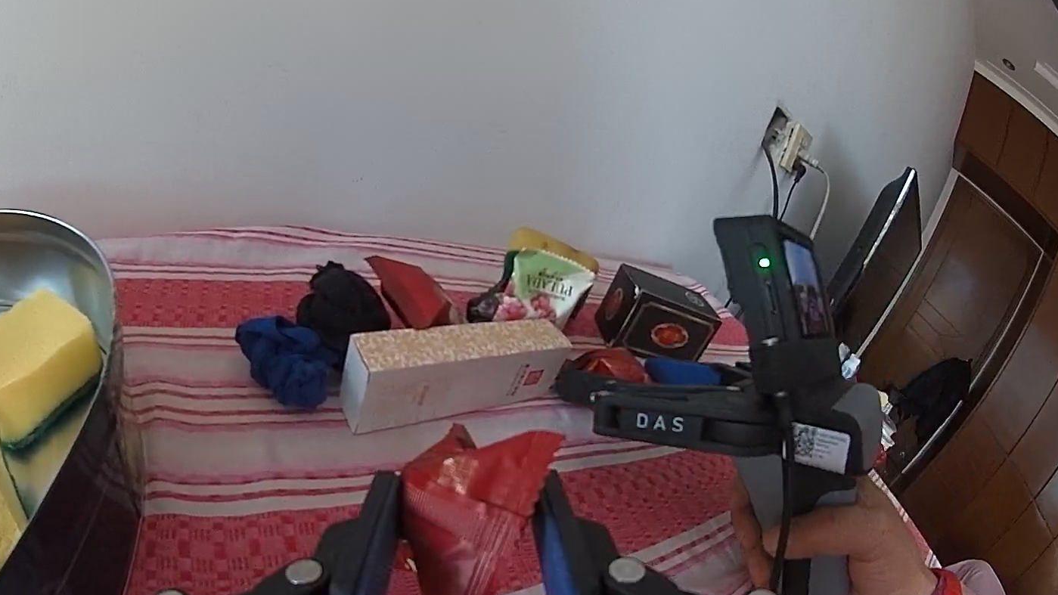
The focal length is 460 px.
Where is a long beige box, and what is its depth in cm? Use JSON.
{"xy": [404, 373], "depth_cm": 19.8}
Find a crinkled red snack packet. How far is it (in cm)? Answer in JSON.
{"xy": [468, 500], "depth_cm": 10.1}
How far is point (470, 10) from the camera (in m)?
0.27
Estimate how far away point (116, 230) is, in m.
0.26
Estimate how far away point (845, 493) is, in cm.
13.3
